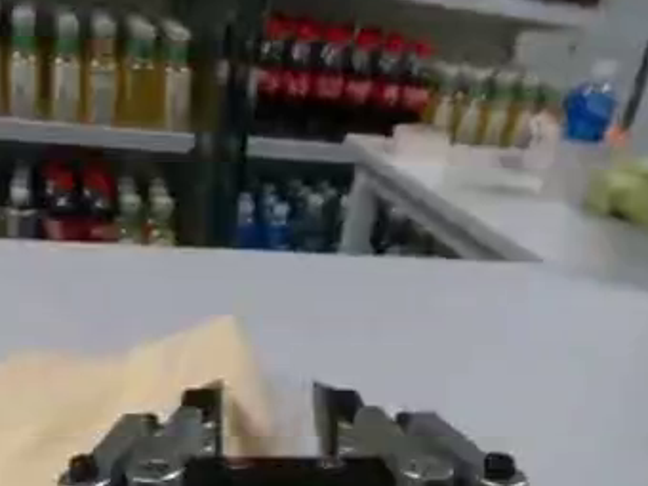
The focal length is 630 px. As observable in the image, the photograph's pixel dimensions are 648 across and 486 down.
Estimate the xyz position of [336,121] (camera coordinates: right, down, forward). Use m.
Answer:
(0.022, -0.268, 1.402)

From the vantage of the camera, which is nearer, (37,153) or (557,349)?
(557,349)

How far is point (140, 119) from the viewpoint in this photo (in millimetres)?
1220

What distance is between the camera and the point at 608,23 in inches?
62.99

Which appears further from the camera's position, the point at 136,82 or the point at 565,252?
the point at 136,82

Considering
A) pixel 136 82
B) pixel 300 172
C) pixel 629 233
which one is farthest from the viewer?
pixel 300 172

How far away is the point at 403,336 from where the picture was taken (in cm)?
47.7

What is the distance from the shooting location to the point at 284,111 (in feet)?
4.424

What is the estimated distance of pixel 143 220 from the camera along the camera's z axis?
129.5 cm

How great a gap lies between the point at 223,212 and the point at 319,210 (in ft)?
0.829

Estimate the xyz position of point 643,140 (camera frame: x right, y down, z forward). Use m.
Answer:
(1.131, -0.371, 2.436)

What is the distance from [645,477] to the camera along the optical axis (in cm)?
38.0

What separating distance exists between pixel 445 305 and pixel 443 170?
0.566 m

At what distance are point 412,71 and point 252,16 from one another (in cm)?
44.4

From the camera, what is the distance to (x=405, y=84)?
1428mm

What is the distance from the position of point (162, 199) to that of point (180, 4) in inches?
19.28

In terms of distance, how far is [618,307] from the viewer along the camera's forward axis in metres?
0.631

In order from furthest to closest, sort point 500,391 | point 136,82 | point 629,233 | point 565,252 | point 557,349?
point 136,82 → point 629,233 → point 565,252 → point 557,349 → point 500,391

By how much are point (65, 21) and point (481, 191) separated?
2.616 feet

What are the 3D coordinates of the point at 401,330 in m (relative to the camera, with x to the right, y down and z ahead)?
(0.056, 0.066, 0.487)

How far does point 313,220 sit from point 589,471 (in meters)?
1.079

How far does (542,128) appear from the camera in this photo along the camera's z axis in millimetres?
1161
